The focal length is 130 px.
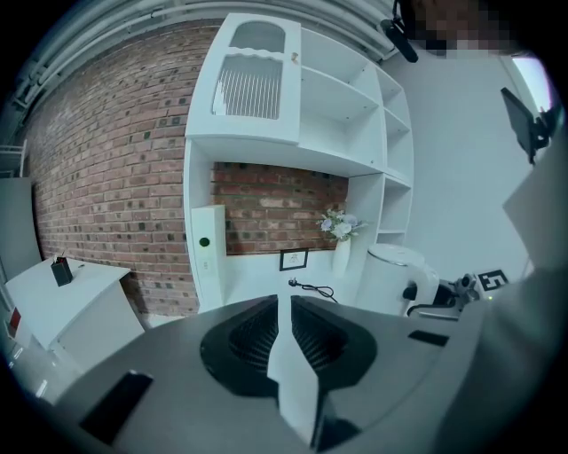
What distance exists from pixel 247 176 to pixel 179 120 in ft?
1.573

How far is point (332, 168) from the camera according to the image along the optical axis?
553 mm

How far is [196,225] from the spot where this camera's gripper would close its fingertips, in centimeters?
31.7

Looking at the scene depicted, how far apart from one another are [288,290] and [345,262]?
336 millimetres

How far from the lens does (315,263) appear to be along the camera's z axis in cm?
76.3

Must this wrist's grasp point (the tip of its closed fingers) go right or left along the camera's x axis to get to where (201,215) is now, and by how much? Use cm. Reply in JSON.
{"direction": "left", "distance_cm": 22.2}

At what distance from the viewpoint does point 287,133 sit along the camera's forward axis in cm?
32.5

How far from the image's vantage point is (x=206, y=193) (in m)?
0.465

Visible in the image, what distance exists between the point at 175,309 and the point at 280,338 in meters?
0.807

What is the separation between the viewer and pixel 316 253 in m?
0.757

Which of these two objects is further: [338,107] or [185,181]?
[338,107]

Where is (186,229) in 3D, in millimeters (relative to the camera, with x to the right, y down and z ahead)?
(-266, 7, 321)

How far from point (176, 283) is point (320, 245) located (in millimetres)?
922

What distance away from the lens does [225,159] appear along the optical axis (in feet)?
1.620

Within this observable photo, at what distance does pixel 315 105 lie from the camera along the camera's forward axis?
511 millimetres

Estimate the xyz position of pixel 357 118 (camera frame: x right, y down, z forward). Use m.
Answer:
(0.388, -0.577, 0.544)

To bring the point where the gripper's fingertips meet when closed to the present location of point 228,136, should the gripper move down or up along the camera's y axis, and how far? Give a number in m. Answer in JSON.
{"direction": "up", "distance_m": 0.289}

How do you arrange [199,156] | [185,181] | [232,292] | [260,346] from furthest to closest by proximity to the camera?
[232,292]
[199,156]
[185,181]
[260,346]

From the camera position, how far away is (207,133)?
0.273 meters

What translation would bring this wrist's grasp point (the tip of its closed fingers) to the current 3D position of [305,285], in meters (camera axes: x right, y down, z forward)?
(0.086, 0.200, 0.441)

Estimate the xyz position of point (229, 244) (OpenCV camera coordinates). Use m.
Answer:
(-0.289, 0.093, 0.680)

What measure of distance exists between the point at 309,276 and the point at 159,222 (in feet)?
2.727

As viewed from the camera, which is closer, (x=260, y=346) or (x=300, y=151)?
(x=260, y=346)

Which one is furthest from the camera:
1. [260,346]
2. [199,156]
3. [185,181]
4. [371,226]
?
[371,226]

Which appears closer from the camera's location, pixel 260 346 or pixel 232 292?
pixel 260 346

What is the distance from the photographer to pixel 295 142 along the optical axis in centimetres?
33.8

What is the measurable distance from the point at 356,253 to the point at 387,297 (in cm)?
47.3
